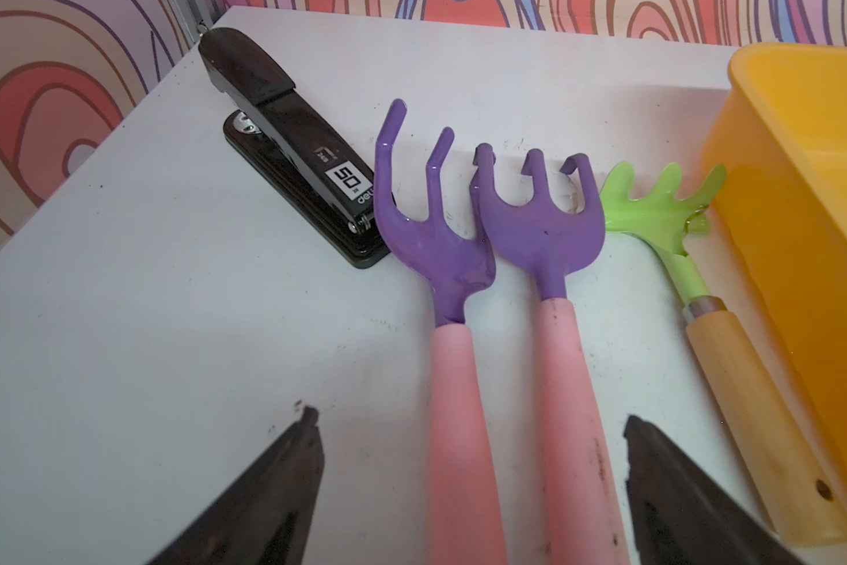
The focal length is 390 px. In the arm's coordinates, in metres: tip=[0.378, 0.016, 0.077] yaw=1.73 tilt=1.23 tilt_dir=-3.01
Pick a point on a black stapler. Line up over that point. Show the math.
Black stapler: at (284, 137)
Where the gripper would land: (459, 488)
Gap right in the picture ≈ -0.092 m
Gap up in the picture ≈ 0.135 m
Picture right, in the arm's axes = (cos(yaw), sin(yaw)) = (cos(1.73), sin(1.73)) = (-0.159, 0.987)
Picture up, in the arm's axes = (-sin(yaw), cos(yaw)) = (-0.987, -0.159)
Move = gap right × picture right + gap up × picture up = -0.092 × (-0.159, 0.987) + 0.135 × (-0.987, -0.159) = (-0.119, -0.112) m
Goal = tip + move = (0.378, 0.016) + (-0.119, -0.112) = (0.259, -0.096) m
Length of the move = √((-0.119)² + (-0.112)²) = 0.163 m
Lined up before moving (within 0.02 m)? 0.163 ≥ 0.02, so no
